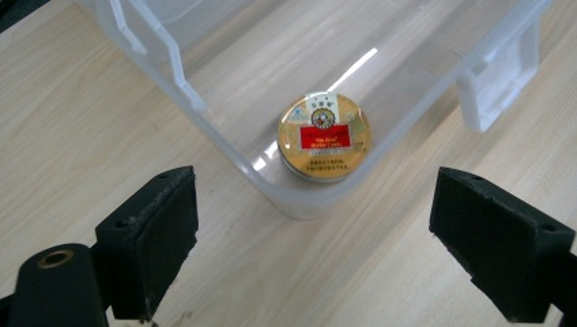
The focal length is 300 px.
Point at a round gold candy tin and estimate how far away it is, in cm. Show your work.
Position in the image: (323, 139)
Opposite edges: (291, 169), (356, 104)
Span in pixels = √((356 - 291)² + (169 - 104)²) = 92 px
True span ≈ 6.9 cm
Depth = focal length · true span / span in pixels = 300 · 6.9 / 92 = 22.5 cm
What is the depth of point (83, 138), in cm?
25.6
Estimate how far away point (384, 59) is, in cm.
27.1
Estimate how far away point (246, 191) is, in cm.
23.6
